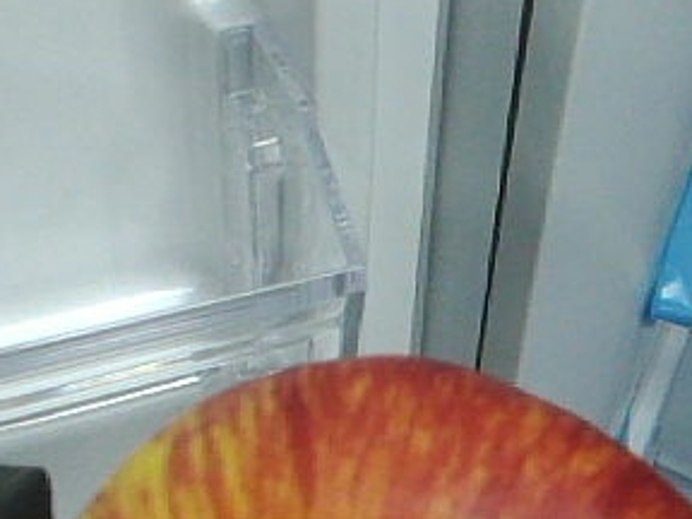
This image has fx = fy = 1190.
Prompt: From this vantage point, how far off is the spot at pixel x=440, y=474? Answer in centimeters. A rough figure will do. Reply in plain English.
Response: Looking through the camera, the spot at pixel x=440, y=474 is about 9 centimeters away.

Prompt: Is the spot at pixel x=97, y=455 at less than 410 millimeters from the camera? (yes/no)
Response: yes

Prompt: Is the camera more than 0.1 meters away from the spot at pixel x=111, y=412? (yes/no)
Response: yes

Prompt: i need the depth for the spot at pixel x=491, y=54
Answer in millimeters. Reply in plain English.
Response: The range from the camera to the spot at pixel x=491, y=54 is 307 millimeters.

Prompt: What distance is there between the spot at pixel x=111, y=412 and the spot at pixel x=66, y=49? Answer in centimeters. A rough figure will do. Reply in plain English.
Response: The spot at pixel x=111, y=412 and the spot at pixel x=66, y=49 sit about 9 centimeters from each other.

